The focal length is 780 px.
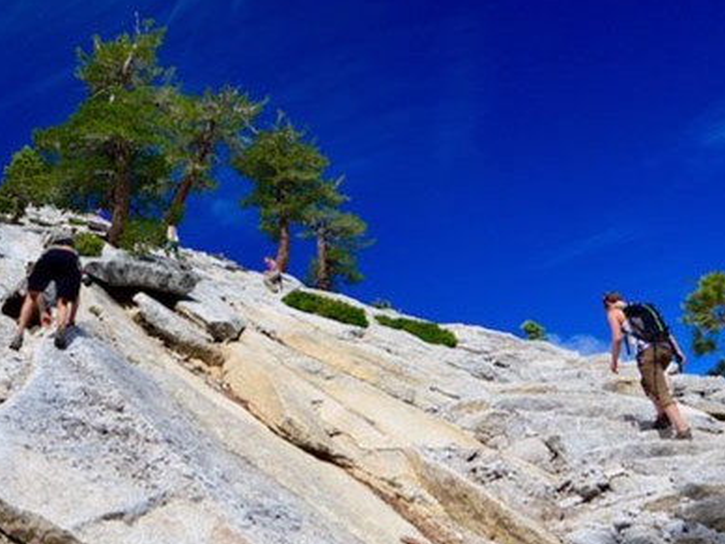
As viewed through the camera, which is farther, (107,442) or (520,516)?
(520,516)

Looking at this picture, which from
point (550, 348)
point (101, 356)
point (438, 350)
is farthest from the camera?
point (550, 348)

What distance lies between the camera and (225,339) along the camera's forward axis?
18341 mm

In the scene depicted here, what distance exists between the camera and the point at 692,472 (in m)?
15.6

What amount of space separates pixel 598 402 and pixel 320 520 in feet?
38.8

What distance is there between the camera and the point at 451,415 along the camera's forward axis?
65.9 feet

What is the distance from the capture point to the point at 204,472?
10.2m

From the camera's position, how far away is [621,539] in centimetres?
1302

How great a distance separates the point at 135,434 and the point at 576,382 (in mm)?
17749

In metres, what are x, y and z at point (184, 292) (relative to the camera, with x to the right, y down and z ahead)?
(-4.65, 0.54, 19.81)

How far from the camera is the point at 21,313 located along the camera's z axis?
1483 centimetres

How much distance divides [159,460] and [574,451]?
32.3 feet

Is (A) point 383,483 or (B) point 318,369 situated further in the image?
(B) point 318,369

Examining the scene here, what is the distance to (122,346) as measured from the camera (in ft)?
50.4

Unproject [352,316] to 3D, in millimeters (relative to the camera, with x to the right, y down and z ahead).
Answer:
(-531, 1741, 31383)

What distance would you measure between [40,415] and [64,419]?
33 centimetres

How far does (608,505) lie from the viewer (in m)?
14.9

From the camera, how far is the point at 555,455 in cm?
1728

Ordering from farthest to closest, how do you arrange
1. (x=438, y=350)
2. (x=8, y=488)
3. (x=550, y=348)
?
(x=550, y=348) → (x=438, y=350) → (x=8, y=488)

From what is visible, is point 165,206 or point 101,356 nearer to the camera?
point 101,356

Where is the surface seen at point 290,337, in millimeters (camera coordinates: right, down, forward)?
(-2096, 1818, 22031)

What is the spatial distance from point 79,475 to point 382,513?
5185 millimetres

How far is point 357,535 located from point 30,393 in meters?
4.96
